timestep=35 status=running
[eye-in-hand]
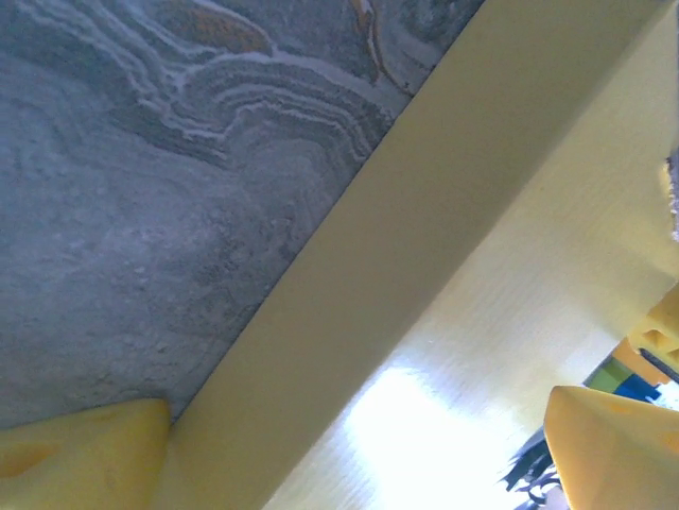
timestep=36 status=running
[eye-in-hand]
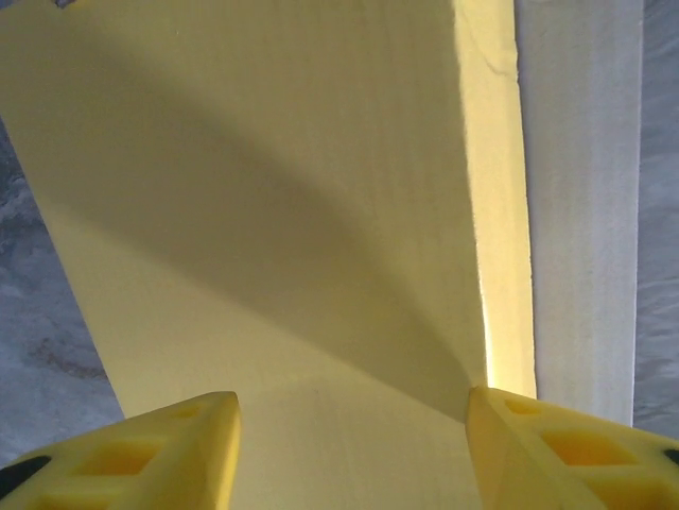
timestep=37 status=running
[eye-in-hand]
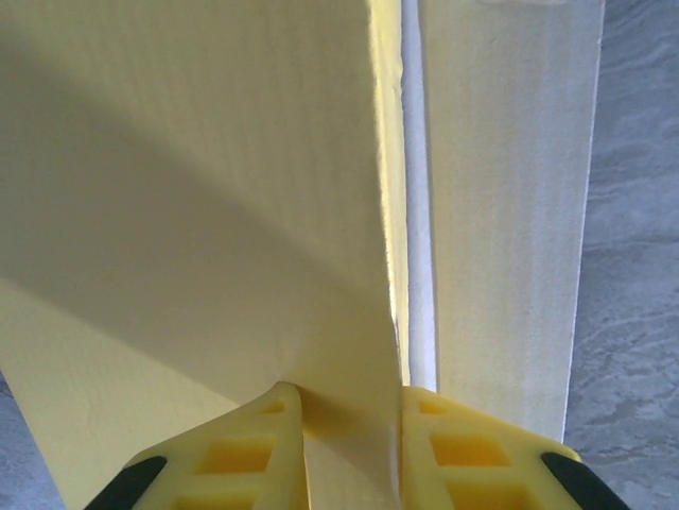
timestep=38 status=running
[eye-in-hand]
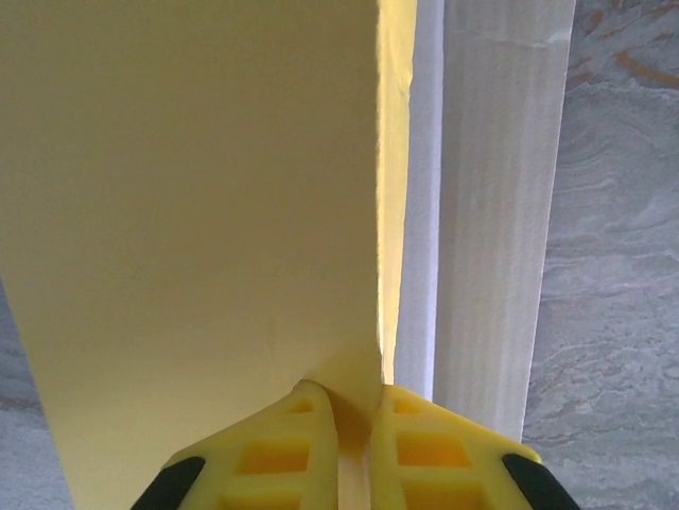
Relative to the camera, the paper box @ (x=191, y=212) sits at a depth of 3.1 inches.
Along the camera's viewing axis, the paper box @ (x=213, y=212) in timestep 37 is 2.9 inches out.
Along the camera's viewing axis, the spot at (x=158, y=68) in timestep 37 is 2.7 inches out.
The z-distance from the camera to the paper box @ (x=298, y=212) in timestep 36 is 3.5 inches.
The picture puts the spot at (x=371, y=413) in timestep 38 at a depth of 3.1 inches.
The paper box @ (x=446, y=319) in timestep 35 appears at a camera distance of 2.8 inches.
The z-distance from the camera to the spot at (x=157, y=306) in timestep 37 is 3.5 inches.
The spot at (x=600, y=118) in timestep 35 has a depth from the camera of 2.5 inches.
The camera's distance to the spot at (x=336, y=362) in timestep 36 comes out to 3.9 inches.
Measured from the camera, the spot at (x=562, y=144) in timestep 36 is 3.8 inches away.
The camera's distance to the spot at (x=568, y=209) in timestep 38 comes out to 4.7 inches.
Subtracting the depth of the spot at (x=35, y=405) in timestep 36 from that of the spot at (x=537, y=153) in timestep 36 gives -6.1 inches.
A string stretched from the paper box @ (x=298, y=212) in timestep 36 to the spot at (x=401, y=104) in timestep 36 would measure 1.2 inches.
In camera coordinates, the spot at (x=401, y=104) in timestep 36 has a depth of 3.0 inches.
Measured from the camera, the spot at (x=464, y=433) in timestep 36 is 3.7 inches away.
